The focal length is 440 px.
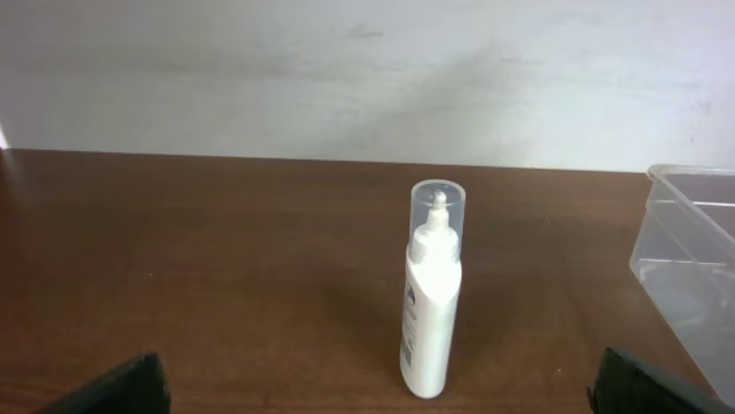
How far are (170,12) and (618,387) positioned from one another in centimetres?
61.0

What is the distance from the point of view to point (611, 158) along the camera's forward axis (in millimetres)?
604

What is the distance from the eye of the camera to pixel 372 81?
0.573m

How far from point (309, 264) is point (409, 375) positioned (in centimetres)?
16.4

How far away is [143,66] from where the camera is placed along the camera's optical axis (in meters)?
0.582

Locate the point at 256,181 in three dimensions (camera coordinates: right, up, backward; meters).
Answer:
(-0.139, 0.032, -0.564)

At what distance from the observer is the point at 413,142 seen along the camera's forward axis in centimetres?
61.0

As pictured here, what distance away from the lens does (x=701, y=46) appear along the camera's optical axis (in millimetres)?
527

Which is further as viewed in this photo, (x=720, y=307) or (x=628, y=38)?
(x=628, y=38)

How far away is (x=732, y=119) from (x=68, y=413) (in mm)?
744

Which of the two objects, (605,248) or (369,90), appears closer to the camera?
(605,248)

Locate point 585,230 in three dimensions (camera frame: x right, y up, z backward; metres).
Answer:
(0.238, -0.026, -0.470)

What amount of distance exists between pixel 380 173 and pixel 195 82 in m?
0.269

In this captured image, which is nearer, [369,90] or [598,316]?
[598,316]

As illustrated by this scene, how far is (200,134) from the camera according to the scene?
622 millimetres

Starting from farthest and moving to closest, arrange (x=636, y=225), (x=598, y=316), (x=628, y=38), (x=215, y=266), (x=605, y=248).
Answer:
(x=628, y=38)
(x=636, y=225)
(x=605, y=248)
(x=215, y=266)
(x=598, y=316)

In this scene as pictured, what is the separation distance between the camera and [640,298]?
373 millimetres

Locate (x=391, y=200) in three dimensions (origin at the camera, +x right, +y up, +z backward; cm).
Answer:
(2.9, 0.7, -52.5)

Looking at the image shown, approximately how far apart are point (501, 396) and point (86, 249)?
0.396 m

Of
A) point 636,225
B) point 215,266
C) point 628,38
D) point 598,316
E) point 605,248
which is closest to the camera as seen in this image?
point 598,316

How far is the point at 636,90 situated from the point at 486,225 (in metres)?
0.287

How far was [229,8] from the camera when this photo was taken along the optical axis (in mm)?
542

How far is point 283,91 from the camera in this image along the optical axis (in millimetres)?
587
